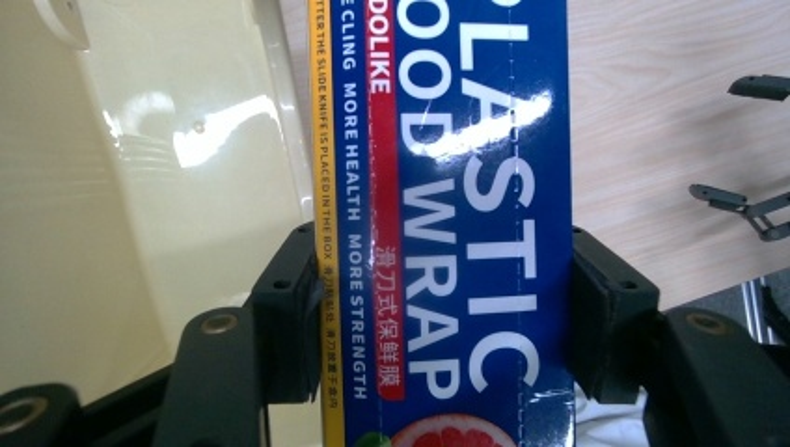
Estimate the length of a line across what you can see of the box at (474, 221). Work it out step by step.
True size ≈ 5.3 cm
Edge pixels: (317, 224), (568, 220)
Size in pixels = √((568 − 317)² + (224 − 220)²) = 251 px
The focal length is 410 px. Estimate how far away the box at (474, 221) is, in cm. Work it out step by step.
Distance = focal length × true size ÷ size in pixels = 410 × 5.3 ÷ 251 = 8.7 cm
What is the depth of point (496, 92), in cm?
8.3
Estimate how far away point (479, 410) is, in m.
0.083
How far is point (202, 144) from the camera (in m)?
0.325
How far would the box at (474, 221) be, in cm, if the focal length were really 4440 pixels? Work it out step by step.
Distance = focal length × true size ÷ size in pixels = 4440 × 5.3 ÷ 251 = 93.8 cm
